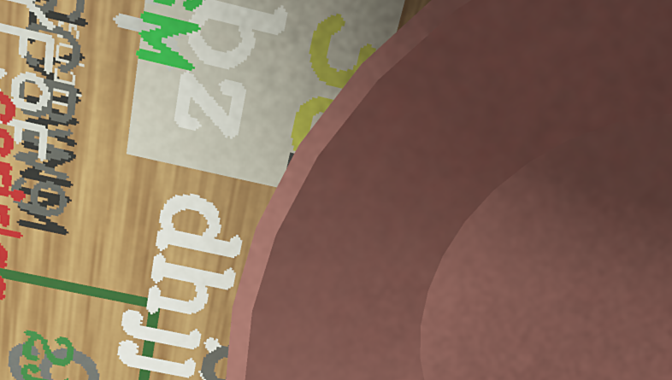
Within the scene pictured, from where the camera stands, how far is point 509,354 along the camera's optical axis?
101 millimetres

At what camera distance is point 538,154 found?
0.09 metres

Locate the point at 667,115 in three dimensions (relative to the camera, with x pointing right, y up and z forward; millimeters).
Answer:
(57, 13, 86)

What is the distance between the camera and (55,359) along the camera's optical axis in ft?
0.34

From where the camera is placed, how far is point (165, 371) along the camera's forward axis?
0.11m

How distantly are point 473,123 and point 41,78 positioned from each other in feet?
0.24

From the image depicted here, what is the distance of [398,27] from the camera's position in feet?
0.28

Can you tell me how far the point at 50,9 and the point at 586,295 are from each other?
0.357 ft

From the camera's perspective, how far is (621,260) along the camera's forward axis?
95 mm

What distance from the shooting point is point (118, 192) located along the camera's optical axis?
0.09 meters

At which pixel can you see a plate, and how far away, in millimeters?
[492, 203], 91 millimeters

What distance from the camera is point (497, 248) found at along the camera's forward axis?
9.4 cm

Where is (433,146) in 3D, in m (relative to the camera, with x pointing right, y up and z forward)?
(0.015, 0.007, 0.078)

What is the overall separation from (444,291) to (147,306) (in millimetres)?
59
